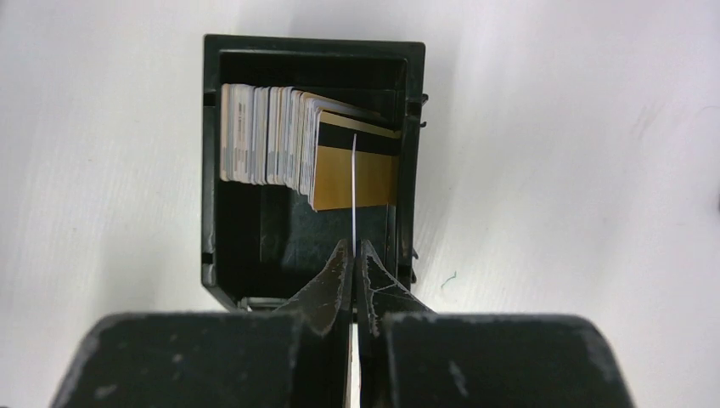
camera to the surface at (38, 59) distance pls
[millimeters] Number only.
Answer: 279
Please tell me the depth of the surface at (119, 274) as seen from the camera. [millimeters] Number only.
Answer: 297
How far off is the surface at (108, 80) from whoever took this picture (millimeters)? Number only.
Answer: 279
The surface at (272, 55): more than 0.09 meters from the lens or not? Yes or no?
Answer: yes
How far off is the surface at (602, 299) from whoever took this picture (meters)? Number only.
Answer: 0.284
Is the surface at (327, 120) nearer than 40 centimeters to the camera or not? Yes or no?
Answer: yes
